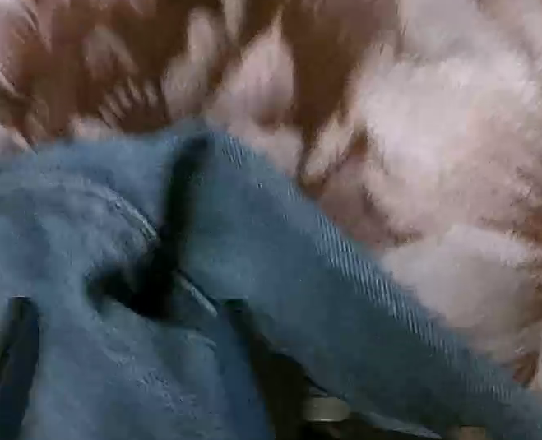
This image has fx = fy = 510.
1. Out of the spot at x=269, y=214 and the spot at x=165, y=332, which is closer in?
the spot at x=269, y=214
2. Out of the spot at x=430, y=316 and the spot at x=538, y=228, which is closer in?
the spot at x=538, y=228
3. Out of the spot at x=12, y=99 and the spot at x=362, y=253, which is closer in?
the spot at x=362, y=253
